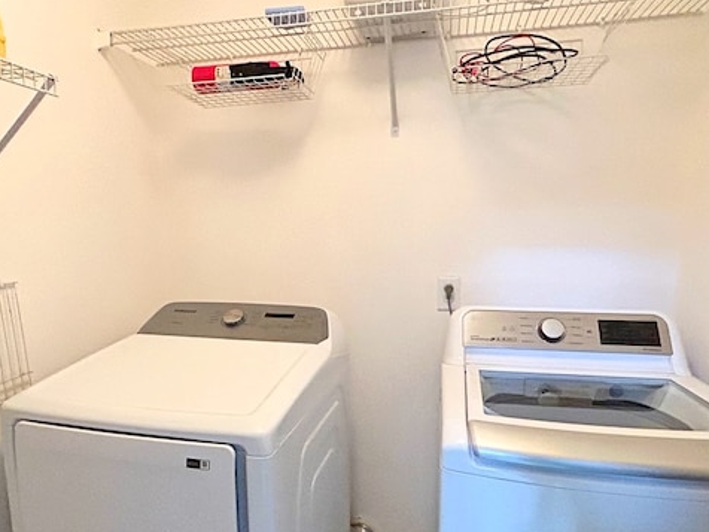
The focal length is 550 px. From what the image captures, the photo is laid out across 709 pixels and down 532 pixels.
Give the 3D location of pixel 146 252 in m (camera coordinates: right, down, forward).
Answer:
(-0.74, -0.05, 1.93)

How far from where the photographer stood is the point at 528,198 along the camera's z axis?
5.88 feet

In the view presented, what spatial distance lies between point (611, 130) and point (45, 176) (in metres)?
1.64

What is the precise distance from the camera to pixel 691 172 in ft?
5.48

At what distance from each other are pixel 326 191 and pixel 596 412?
1089 mm

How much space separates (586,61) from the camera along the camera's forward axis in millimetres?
1699

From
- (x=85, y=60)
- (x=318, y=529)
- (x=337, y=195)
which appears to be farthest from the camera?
(x=337, y=195)

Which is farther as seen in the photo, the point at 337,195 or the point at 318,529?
the point at 337,195

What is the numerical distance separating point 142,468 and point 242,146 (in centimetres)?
122

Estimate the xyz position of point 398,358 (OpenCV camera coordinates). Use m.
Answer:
(0.15, 0.33, 1.92)

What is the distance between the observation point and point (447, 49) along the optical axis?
176 centimetres

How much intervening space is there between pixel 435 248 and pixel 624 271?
59cm

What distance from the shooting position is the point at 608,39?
1.70 meters

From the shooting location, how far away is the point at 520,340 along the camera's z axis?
154 cm

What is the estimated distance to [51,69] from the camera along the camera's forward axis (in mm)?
1488

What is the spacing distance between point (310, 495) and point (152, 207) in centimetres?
119

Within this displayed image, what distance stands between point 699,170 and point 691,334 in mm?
473

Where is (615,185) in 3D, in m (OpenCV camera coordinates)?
(0.81, -0.25, 1.73)

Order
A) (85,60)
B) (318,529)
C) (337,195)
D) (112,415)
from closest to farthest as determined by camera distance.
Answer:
1. (112,415)
2. (318,529)
3. (85,60)
4. (337,195)

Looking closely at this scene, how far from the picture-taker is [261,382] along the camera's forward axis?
49.4 inches

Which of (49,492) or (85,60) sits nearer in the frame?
(49,492)

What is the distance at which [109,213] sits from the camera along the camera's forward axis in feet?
5.68

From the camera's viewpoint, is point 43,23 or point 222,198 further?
point 222,198
